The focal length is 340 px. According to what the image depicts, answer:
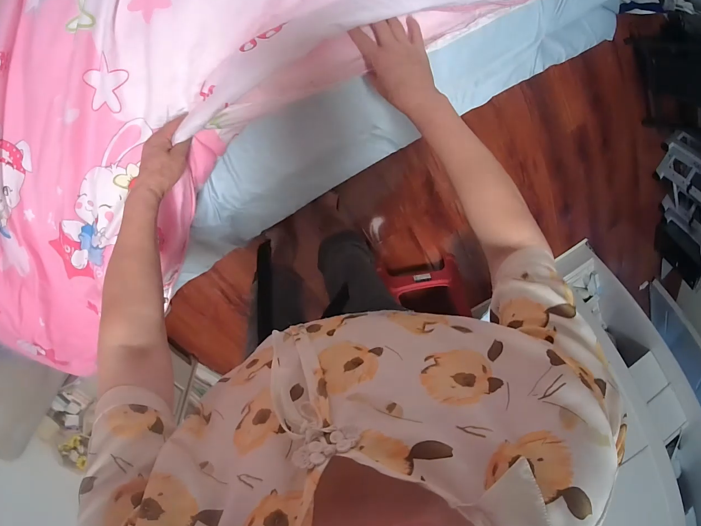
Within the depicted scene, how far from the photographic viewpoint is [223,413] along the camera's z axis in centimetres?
27.9

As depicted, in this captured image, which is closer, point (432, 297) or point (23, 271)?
point (23, 271)

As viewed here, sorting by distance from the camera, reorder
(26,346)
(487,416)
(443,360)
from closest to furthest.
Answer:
(487,416) < (443,360) < (26,346)

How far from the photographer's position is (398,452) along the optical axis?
204mm

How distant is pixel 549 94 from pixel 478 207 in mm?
967

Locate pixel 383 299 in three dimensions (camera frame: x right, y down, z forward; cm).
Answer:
(7.4, 8.2, 76.3)

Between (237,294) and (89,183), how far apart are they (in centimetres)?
83.4

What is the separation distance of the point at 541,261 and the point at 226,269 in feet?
3.772

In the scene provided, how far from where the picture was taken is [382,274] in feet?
4.051

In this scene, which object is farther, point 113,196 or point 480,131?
point 480,131

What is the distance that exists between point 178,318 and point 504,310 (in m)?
1.323

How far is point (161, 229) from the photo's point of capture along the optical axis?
486 mm

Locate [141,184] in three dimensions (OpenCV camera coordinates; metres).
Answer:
(-0.258, -0.100, 0.361)

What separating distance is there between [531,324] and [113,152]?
617 millimetres

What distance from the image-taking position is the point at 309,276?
44.93 inches

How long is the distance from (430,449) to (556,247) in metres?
1.400

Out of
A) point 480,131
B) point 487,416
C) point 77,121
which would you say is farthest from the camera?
point 480,131

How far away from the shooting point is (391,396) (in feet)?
0.834

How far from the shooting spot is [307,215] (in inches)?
42.29

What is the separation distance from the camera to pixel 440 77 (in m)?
0.520

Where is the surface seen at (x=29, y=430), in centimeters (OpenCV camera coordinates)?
(-116.3, 67.0, 73.6)

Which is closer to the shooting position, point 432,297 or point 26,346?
point 26,346

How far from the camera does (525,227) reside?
34.3 centimetres
